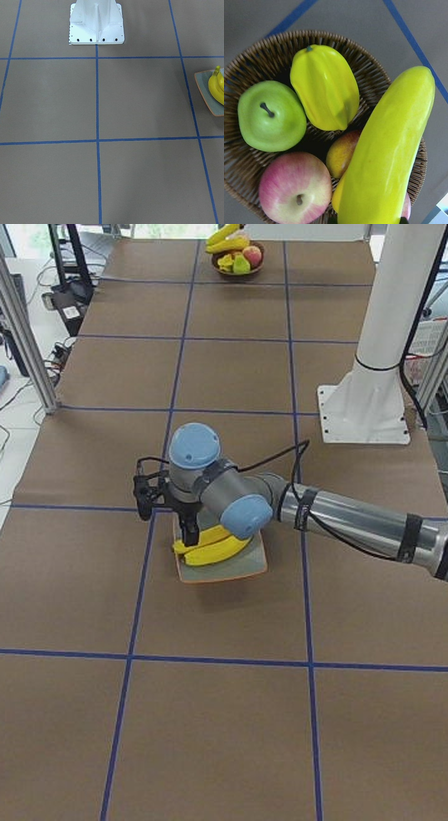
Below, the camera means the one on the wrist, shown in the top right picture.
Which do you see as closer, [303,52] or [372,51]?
[303,52]

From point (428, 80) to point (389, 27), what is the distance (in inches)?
5.59

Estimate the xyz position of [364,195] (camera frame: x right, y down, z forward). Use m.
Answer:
(0.020, 0.059, 0.153)

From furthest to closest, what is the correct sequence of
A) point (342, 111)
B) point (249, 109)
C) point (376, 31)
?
point (376, 31)
point (342, 111)
point (249, 109)

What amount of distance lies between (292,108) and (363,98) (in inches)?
4.36

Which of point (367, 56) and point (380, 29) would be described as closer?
point (367, 56)

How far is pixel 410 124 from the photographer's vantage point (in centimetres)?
16.4

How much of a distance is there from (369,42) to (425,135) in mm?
183

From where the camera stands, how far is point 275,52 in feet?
0.767

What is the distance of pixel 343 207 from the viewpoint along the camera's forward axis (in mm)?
161

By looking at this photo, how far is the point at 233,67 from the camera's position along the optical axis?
219 millimetres

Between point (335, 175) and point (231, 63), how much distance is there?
0.537 ft

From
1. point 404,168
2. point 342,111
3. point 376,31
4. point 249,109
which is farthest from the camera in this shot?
point 376,31

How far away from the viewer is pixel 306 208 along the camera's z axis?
0.234m

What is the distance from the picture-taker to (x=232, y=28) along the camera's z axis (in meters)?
0.247

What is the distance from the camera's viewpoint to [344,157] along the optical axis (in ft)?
0.820

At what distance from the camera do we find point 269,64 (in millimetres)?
241

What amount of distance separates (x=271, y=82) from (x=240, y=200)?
0.144 metres

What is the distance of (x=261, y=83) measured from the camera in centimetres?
23.0

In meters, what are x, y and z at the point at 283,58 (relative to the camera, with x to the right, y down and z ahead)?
(-0.058, -0.060, 0.242)

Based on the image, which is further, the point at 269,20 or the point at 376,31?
the point at 376,31

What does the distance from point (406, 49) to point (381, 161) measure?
0.208m

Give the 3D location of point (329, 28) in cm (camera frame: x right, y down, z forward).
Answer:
(-0.8, -10.6, 27.2)
